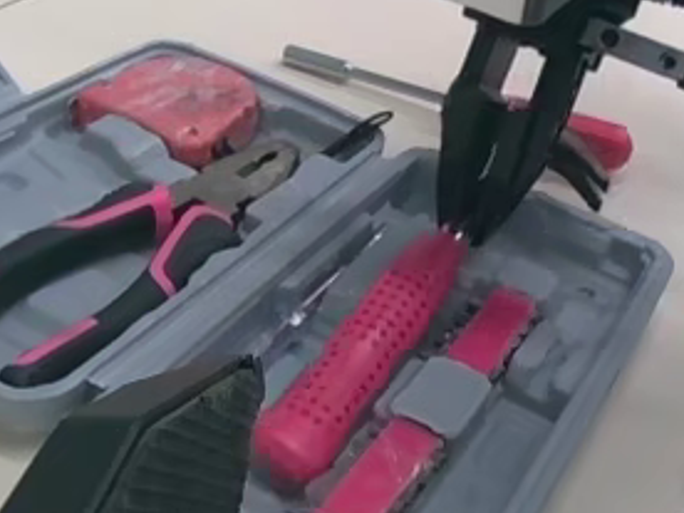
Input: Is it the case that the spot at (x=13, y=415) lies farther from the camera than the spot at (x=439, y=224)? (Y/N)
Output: N.
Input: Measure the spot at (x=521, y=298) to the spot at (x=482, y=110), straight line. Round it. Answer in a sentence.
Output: A straight line from the spot at (x=521, y=298) to the spot at (x=482, y=110) would be 7 cm long.
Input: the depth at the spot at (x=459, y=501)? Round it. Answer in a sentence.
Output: In camera coordinates, the spot at (x=459, y=501) has a depth of 27 cm.
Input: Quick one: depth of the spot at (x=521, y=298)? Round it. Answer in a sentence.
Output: The spot at (x=521, y=298) has a depth from the camera of 33 cm.
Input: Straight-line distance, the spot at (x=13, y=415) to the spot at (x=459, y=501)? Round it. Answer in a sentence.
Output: The spot at (x=13, y=415) and the spot at (x=459, y=501) are 12 cm apart.
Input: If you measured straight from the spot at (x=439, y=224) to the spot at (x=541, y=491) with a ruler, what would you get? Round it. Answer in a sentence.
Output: The estimated distance from the spot at (x=541, y=491) to the spot at (x=439, y=224) is 12 cm.
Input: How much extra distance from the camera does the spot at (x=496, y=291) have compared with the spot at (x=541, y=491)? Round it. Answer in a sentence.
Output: The depth gap between the spot at (x=541, y=491) and the farther spot at (x=496, y=291) is 7 cm.
